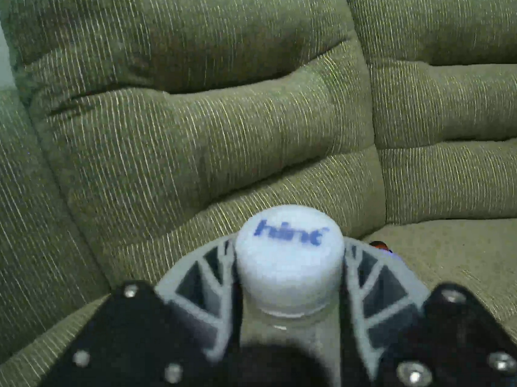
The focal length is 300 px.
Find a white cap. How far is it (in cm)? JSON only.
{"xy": [289, 247], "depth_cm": 9.9}
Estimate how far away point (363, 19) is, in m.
0.731
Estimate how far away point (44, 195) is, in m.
0.397
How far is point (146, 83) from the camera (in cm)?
44.5
